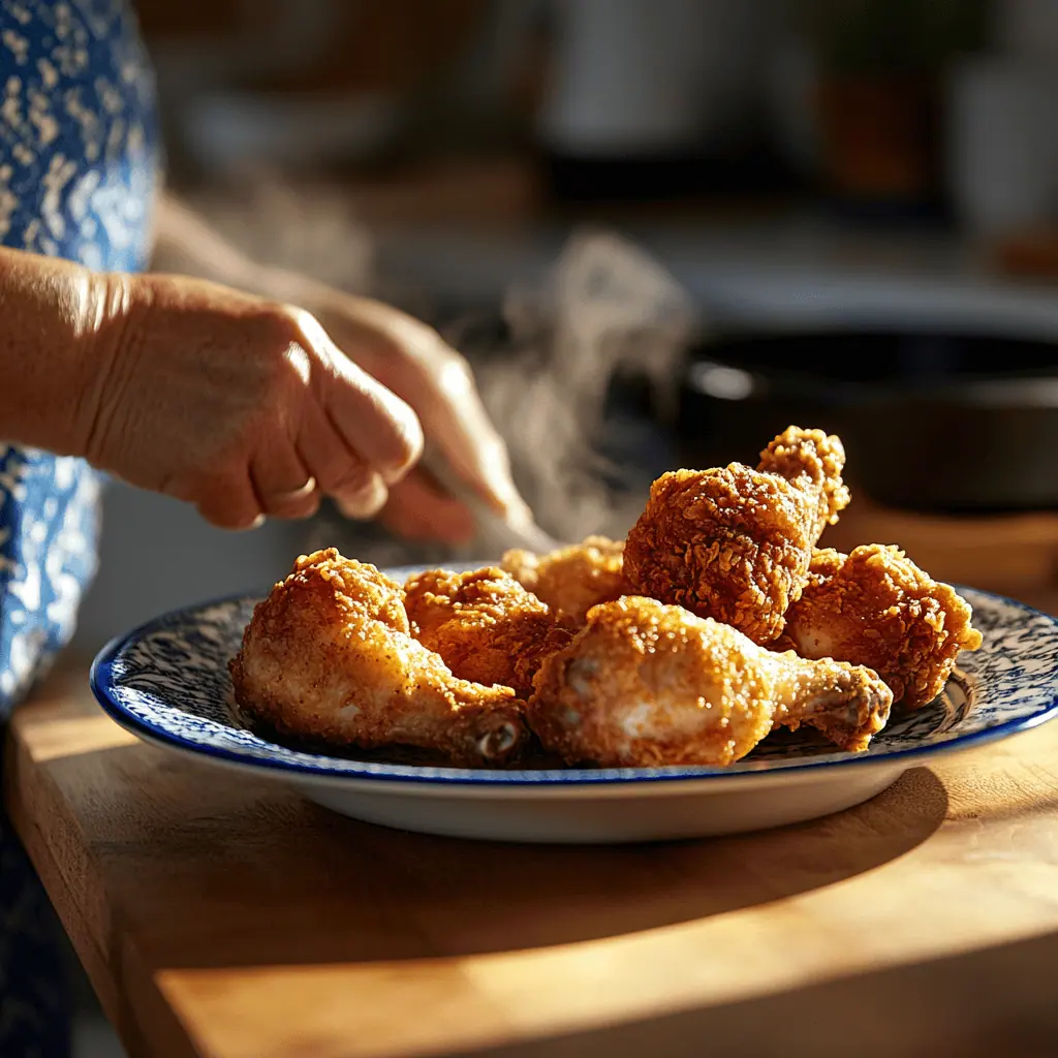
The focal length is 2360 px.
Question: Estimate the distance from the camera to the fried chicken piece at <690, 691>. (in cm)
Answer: 75.7

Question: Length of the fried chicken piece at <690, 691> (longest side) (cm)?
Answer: 11.5

